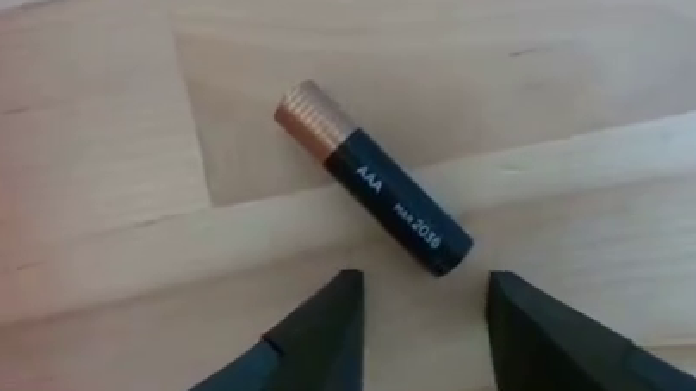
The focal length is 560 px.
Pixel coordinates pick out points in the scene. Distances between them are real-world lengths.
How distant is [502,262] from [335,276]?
1.23 inches

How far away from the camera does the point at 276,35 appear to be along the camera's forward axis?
10.5 centimetres

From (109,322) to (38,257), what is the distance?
0.019 meters

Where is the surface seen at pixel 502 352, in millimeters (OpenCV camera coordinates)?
(26, 26, 93)

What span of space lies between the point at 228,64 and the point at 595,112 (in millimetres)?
68

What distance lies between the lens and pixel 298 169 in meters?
0.105

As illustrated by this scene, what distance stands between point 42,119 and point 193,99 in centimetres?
3.0

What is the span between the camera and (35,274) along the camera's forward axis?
0.110 m

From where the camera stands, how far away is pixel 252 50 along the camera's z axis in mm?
105

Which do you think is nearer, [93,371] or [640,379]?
[640,379]

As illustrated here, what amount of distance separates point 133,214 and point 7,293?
31 mm

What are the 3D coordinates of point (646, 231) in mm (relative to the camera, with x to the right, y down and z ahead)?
(55, 7, 101)

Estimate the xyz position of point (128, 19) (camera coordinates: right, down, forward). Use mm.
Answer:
(-42, -33, 107)

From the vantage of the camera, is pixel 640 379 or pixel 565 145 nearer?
pixel 640 379

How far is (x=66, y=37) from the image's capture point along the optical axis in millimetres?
108

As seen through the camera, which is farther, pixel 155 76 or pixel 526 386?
pixel 155 76

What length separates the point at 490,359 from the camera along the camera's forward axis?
0.342ft

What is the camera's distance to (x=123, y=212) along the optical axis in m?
0.108

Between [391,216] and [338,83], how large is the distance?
0.088 feet

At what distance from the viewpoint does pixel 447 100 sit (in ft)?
0.337

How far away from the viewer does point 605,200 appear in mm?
101
